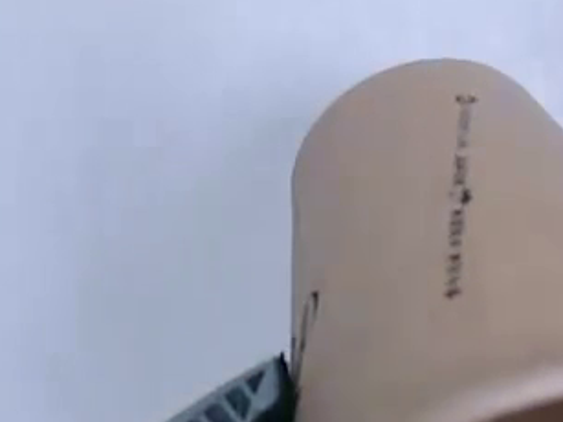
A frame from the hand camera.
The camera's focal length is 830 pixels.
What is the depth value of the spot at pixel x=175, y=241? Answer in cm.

27.7

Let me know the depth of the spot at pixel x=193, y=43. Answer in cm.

26.7

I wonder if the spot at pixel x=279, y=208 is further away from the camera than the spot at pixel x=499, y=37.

yes

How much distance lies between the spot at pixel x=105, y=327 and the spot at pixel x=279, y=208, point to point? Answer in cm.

8.1

